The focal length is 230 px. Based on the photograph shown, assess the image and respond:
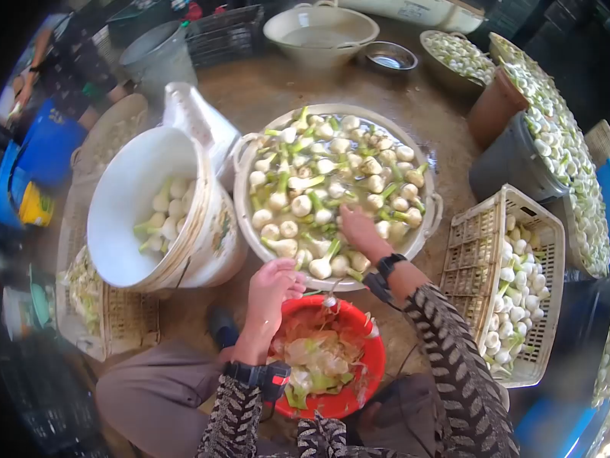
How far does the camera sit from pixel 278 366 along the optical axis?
0.300 m

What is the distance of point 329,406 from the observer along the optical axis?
1.345 ft

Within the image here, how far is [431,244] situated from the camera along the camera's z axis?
697 millimetres

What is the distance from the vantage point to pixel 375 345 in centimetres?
42.2

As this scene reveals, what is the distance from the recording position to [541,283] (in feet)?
1.366

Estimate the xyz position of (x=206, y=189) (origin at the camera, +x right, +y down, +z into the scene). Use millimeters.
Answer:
(-165, -66, 361)

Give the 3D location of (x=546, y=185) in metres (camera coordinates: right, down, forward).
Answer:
(0.701, -0.141, 0.397)

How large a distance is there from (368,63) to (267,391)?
1.229 m

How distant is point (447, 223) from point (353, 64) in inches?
31.88

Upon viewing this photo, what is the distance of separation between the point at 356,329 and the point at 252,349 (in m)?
0.295

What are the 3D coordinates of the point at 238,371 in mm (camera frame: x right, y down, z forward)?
(-103, 207, 288)

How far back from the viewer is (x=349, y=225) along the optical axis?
52.4cm

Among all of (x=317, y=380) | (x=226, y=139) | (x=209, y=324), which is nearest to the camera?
(x=317, y=380)

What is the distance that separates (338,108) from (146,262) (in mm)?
701

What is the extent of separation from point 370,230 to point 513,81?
2.599 ft

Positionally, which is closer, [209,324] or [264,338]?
[264,338]

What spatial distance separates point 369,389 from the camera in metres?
0.389

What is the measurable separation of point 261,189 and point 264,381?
0.448 m

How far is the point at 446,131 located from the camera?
81.1 cm

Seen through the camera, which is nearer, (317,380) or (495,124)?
(317,380)

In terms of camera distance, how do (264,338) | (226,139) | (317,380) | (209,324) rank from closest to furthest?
(264,338)
(317,380)
(226,139)
(209,324)

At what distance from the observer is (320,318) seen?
0.540 metres
